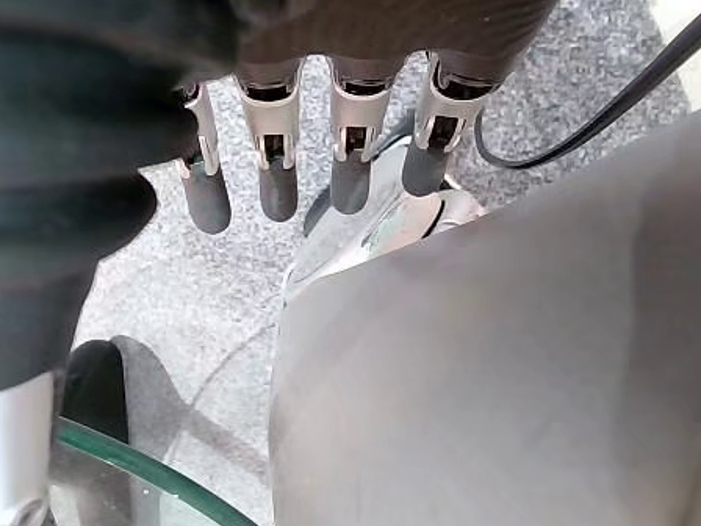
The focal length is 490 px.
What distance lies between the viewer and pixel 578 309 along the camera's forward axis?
0.367ft

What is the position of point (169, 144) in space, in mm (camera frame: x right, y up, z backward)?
(-23, 15, -62)

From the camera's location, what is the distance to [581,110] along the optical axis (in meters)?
0.590

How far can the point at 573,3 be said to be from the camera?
564 millimetres

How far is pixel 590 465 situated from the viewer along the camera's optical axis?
3.57 inches

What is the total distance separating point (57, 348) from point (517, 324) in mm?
99

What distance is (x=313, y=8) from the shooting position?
7.6 centimetres

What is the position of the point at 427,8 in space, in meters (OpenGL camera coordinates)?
(0.011, 0.038, -0.082)

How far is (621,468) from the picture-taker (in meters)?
0.087

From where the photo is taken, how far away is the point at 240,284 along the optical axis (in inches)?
23.29

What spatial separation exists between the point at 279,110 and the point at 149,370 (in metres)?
0.563

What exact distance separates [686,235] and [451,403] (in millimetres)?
58

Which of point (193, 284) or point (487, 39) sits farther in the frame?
point (193, 284)

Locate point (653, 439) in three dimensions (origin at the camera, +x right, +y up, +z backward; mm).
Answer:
(51, -30, -86)

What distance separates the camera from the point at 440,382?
0.127 m

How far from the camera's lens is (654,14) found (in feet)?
1.846

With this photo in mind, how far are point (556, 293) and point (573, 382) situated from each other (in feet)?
0.080

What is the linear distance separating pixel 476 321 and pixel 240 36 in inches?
3.72

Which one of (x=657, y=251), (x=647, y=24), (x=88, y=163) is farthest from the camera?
(x=647, y=24)

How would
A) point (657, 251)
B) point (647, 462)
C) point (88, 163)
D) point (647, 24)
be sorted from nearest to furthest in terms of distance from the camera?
point (88, 163) < point (647, 462) < point (657, 251) < point (647, 24)

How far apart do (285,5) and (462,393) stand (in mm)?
90

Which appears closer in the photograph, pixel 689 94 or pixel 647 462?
pixel 647 462

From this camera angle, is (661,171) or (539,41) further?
(539,41)
